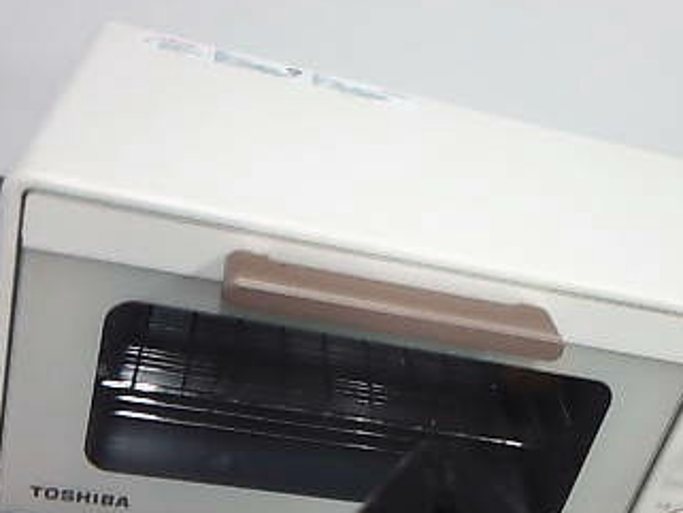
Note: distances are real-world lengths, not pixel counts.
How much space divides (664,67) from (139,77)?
48.5 centimetres

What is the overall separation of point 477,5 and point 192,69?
0.329 meters

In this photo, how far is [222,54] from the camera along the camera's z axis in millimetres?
549

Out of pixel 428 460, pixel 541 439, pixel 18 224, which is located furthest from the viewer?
pixel 541 439

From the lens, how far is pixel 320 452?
43.9 cm

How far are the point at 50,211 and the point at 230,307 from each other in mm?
77

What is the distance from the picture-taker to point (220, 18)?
0.764 m

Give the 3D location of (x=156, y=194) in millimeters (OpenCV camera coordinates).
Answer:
(-69, -23, 373)

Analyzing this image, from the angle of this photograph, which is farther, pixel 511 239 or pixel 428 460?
pixel 511 239

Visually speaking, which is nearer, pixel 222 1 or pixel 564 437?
pixel 564 437

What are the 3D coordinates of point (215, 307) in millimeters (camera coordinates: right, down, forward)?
(-50, 21, 396)

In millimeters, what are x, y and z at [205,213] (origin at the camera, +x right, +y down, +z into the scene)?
(-51, -16, 373)

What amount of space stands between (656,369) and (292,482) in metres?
0.173

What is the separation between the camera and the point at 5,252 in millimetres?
380

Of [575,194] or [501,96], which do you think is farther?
[501,96]

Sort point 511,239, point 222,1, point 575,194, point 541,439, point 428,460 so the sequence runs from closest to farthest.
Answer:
point 428,460 < point 511,239 < point 541,439 < point 575,194 < point 222,1

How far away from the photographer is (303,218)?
381 mm

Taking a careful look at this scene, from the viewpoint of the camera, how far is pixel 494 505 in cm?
10.6

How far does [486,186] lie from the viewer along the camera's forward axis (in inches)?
18.15

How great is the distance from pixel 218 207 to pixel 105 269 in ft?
0.169

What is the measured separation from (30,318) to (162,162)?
8.0 cm

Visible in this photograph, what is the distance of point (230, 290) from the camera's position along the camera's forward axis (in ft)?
1.193

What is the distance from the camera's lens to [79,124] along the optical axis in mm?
415
